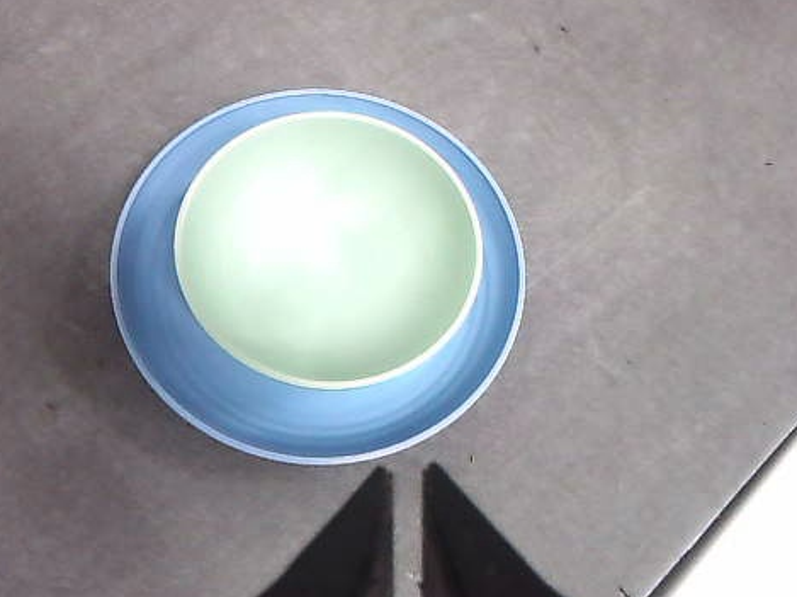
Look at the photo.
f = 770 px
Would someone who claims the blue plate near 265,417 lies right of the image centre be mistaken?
yes

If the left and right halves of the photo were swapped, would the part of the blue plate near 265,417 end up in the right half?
yes

